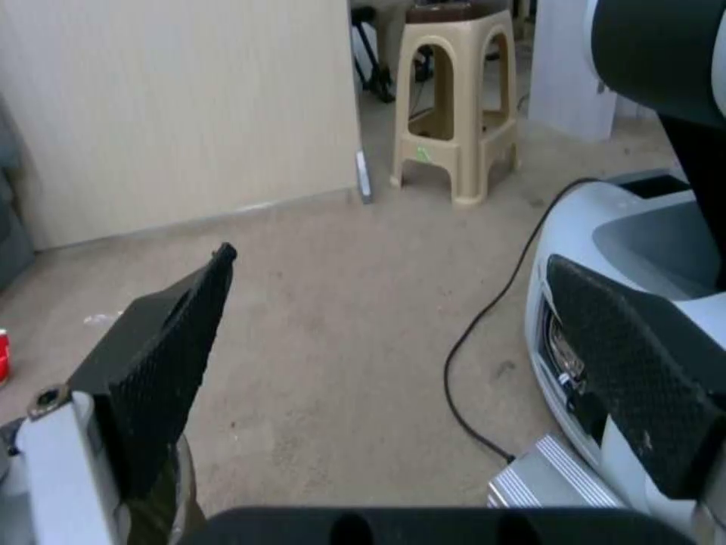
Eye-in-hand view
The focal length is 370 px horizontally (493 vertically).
Q1. Distance from camera to point (571,28) minus distance to point (586,411): what is it?
a: 0.63 metres
b: 0.91 metres
A1. b: 0.91 metres

Q2. Distance from camera to point (451,197) minus distance to point (707,252): what is it?
a: 0.65 metres
b: 1.42 metres
A2. a: 0.65 metres

Q3. Distance from camera to point (361,45) minus distance to point (563,356): what is it?
a: 0.97 metres
b: 1.98 metres
c: 1.39 metres
d: 2.82 metres
A3. b: 1.98 metres

Q4. Camera-to-point (203,197) range?
a: 5.33 metres
b: 0.65 metres
c: 2.64 metres
d: 1.31 metres
A4. d: 1.31 metres

Q5. If you stretched a string from point (586,411) straight to point (361,45), how long would it be?
a: 3.41 metres
b: 1.74 metres
c: 2.44 metres
A5. c: 2.44 metres

